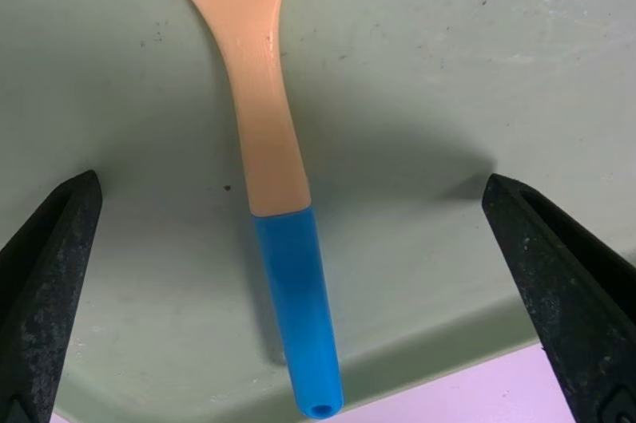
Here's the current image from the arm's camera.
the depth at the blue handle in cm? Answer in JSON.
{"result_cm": 11.5}
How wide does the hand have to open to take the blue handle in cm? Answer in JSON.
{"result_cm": 1.3}
